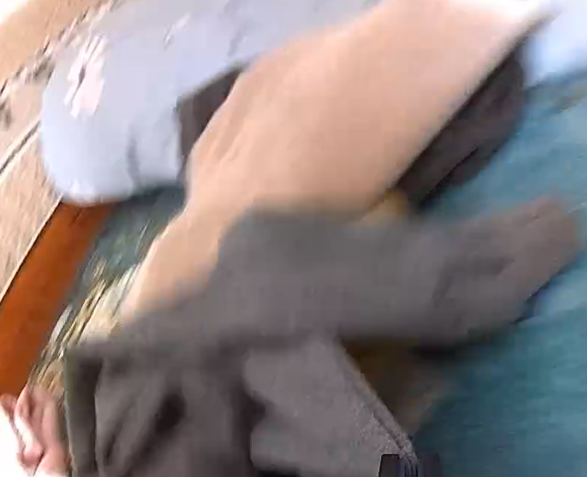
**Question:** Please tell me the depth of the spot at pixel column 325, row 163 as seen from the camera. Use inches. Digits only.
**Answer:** 11.2

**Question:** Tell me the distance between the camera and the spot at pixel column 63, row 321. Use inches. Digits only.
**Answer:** 31.7

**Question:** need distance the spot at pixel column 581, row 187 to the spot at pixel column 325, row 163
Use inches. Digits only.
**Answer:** 6.6

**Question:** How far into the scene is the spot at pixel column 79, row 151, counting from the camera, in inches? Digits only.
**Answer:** 30.7

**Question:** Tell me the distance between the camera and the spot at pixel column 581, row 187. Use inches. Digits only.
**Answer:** 10.1

